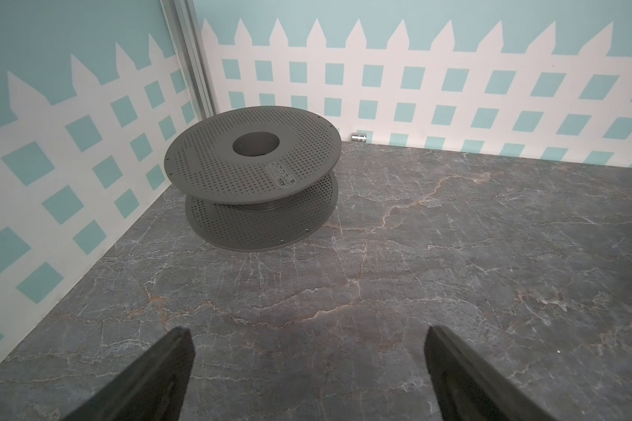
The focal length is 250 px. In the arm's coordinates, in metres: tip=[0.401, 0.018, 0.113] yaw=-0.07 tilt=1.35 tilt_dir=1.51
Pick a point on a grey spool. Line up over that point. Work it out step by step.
Grey spool: pixel (254, 168)
Going straight down, the gripper lands at: (309, 414)
Gap right in the picture: about -0.050 m
Gap up in the picture: about 0.169 m
Picture right, in the arm's axes = (cos(yaw), sin(yaw)) = (cos(-0.07), sin(-0.07)) = (0.998, -0.070)
Picture up, in the arm's axes = (-sin(yaw), cos(yaw)) = (0.070, 0.998)
Move = gap right * picture right + gap up * picture up = -0.050 * (0.998, -0.070) + 0.169 * (0.070, 0.998) = (-0.038, 0.172) m
Target = tip + move = (0.401, 0.018) + (-0.038, 0.172) = (0.363, 0.190) m
Length of the move = sqrt((-0.038)^2 + 0.172^2) = 0.176 m
Lined up already (within 0.02 m)? 0.176 >= 0.02, so no
